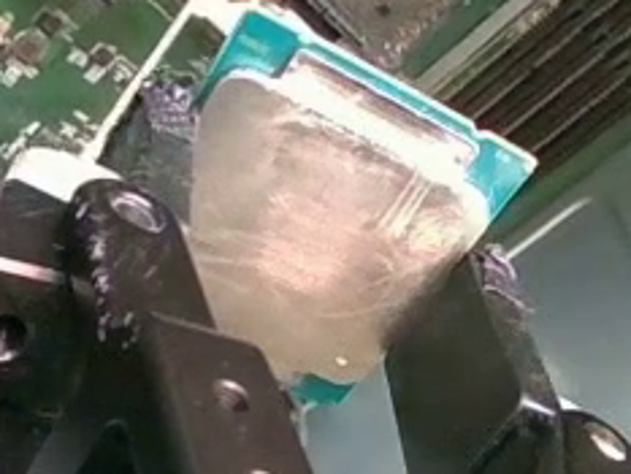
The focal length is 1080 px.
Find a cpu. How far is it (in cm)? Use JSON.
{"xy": [329, 228], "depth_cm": 14.6}
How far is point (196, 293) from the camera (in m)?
0.105
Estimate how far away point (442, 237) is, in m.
0.147
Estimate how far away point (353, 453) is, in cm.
32.1
